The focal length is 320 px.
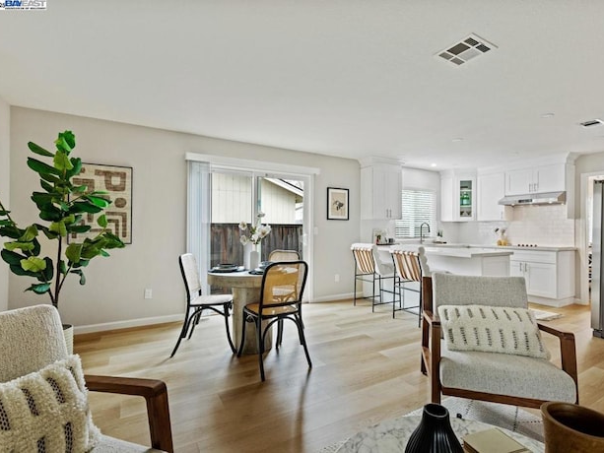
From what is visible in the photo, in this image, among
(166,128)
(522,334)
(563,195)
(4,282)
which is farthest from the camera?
(563,195)

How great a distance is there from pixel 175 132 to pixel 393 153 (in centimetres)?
329

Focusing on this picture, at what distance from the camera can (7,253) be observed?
2091 millimetres

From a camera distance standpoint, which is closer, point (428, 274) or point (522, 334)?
point (522, 334)

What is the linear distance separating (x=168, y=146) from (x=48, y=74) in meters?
1.57

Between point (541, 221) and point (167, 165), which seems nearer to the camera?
point (167, 165)

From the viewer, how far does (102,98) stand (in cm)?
309

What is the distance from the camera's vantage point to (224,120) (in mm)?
3701

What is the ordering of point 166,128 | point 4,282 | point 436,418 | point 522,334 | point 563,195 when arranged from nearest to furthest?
point 436,418 < point 522,334 < point 4,282 < point 166,128 < point 563,195

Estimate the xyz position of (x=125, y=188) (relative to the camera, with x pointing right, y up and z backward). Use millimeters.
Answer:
(-2085, 449, -3841)

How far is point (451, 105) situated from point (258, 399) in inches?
123

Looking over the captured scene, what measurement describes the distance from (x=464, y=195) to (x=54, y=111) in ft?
22.1

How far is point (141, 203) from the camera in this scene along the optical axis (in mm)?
3952

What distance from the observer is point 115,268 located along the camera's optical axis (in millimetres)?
3800

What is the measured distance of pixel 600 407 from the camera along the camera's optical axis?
7.15ft

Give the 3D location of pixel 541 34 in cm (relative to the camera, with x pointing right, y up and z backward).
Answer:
(148, 119, -201)

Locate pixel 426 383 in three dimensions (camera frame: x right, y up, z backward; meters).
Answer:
(0.96, -1.22, -2.52)

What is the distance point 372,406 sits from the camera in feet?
7.19

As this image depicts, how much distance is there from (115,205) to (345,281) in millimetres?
3647

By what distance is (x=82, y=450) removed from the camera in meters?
1.04

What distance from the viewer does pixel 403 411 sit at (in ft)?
6.98

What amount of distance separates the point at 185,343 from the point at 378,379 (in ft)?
6.52
